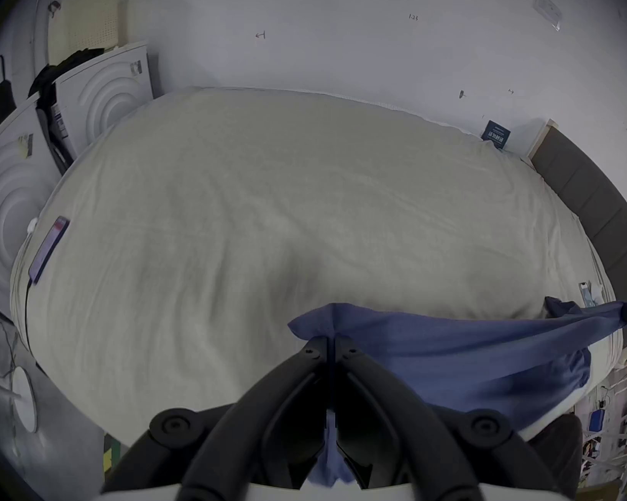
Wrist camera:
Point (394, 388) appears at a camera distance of 6.1 cm.
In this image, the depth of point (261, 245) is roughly 29.0 cm.
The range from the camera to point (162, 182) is 34.6 cm.
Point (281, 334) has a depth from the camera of 22.7 cm.
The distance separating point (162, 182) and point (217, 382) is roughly 36.3 cm.
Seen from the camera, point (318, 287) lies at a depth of 26.4 cm.
